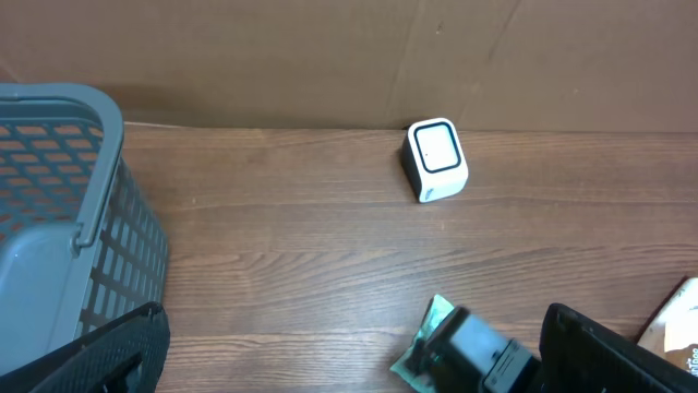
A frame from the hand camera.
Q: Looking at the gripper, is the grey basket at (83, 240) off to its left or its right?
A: left
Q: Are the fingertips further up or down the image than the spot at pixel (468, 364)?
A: up
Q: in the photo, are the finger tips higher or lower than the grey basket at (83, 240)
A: lower
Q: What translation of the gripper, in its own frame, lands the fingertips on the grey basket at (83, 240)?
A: left by 22.2 cm, down by 8.8 cm and forward by 17.4 cm
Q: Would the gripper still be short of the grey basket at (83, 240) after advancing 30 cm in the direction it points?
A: no
